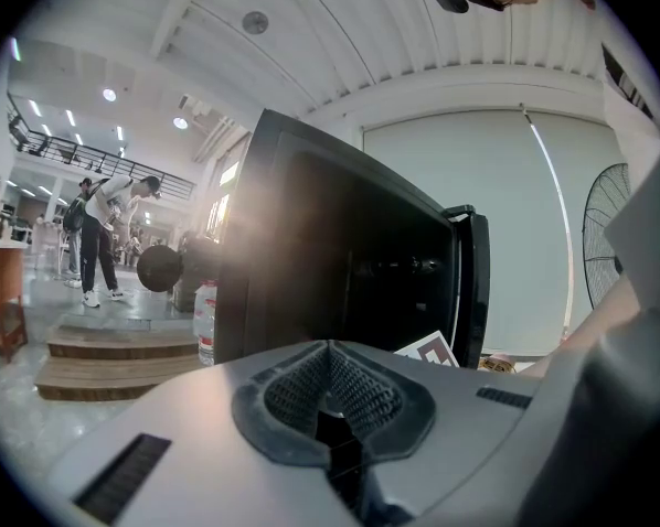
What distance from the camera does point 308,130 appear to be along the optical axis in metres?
0.137

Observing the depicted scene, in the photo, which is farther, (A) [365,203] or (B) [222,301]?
(A) [365,203]

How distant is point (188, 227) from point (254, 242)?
736.0 centimetres

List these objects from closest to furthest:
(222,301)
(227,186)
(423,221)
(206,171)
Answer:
1. (222,301)
2. (423,221)
3. (227,186)
4. (206,171)

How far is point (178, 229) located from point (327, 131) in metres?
6.379

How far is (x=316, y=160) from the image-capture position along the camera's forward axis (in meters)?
0.146

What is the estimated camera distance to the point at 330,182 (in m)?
0.177

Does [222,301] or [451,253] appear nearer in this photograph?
[222,301]

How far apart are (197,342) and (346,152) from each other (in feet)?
6.057

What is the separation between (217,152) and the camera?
475.2cm

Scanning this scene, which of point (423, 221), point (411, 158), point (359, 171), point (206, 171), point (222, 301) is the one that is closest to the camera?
point (222, 301)

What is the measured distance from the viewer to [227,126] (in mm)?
3682

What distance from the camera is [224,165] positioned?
4.584m

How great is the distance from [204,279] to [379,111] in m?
2.803

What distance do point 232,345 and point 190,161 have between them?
8322 millimetres

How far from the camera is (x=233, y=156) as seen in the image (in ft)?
14.026

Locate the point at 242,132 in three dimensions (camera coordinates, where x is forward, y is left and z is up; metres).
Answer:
(3.949, 2.671, 4.003)

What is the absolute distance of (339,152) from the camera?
155 mm

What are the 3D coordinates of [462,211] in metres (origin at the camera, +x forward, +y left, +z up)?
(0.267, -0.259, 0.101)

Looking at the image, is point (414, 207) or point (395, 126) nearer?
point (414, 207)

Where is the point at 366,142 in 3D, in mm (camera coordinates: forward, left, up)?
(1644, -428, 1387)

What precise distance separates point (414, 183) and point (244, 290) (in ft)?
5.436

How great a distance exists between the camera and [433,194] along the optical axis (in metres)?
1.246
